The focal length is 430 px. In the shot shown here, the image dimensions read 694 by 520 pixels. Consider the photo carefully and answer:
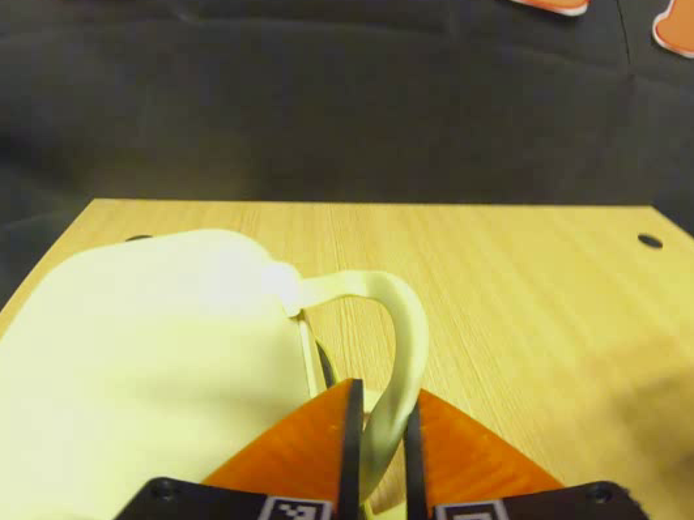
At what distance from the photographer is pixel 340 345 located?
1.574 feet

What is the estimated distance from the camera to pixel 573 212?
749 mm

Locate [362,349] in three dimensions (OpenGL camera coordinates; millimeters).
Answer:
(16, -118, -473)

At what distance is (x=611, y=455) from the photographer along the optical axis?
34.0 cm

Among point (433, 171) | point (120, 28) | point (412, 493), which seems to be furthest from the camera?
point (433, 171)

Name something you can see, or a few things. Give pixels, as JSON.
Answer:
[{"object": "cream suitcase", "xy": [124, 371]}]

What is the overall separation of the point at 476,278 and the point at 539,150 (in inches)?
11.43

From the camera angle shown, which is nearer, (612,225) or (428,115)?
(428,115)

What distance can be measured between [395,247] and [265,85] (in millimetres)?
340

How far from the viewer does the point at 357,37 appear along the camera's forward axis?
49.1 centimetres

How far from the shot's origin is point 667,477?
0.301 m

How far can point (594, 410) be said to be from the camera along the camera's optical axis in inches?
15.44

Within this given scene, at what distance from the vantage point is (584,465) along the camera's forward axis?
1.102ft

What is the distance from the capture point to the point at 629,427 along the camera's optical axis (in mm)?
365

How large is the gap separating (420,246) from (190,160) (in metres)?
0.400

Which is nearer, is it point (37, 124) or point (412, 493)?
point (412, 493)

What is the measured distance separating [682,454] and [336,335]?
18.23 inches

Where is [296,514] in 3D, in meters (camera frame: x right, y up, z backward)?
(-0.012, -0.059, -0.070)
